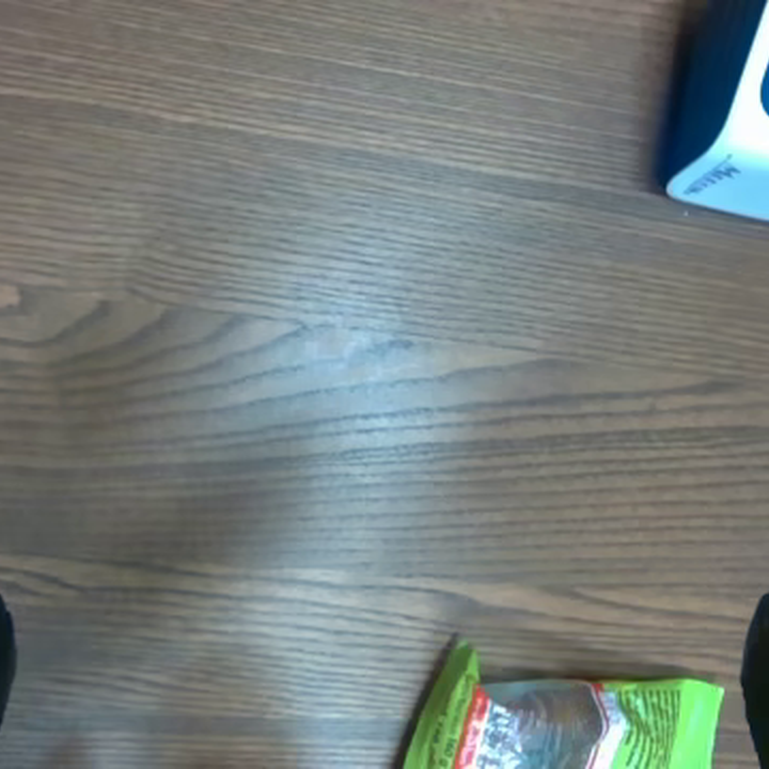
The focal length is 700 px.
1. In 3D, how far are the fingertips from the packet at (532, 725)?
That's about 315 millimetres.
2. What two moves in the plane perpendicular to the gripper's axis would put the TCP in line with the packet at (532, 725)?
Move the gripper 86 millimetres to the right and 246 millimetres down.
